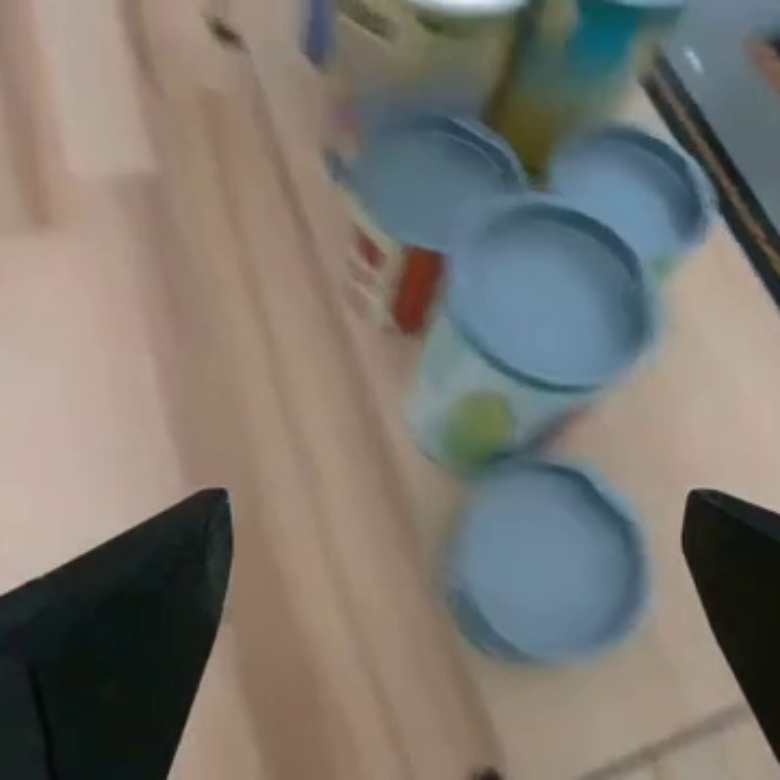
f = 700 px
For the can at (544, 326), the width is 57 millimetres.
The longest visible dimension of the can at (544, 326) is 95 millimetres.
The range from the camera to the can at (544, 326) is 201 millimetres.
